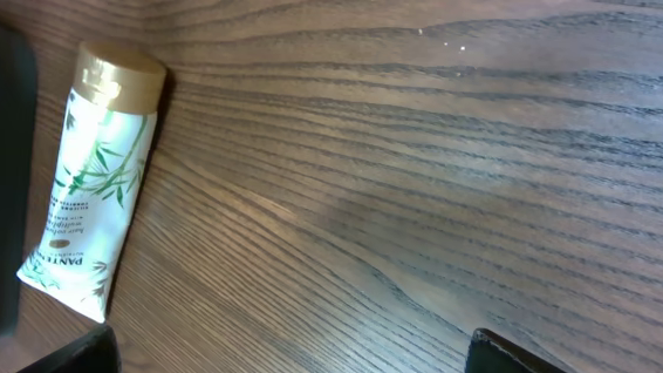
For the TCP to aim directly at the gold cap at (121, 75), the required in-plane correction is 9.3 centimeters left and 5.2 centimeters up.
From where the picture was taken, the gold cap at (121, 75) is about 20.6 centimeters away.
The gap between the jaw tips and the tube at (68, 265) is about 23.0 centimeters.
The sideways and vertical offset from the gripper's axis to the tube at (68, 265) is 15.6 centimeters left and 7.5 centimeters down.
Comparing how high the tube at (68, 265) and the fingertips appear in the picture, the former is higher.
